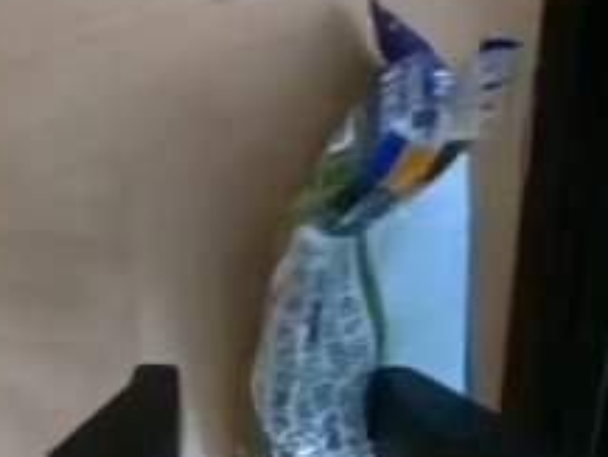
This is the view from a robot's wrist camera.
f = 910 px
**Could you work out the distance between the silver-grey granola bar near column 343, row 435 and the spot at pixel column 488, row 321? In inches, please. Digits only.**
2.0

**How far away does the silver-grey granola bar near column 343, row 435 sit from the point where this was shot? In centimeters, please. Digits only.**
11.6

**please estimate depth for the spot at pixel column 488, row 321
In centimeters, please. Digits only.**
15.7

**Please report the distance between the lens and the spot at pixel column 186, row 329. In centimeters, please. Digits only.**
12.0

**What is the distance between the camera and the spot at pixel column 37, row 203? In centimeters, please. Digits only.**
10.0

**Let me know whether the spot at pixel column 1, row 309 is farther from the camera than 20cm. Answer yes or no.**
No.

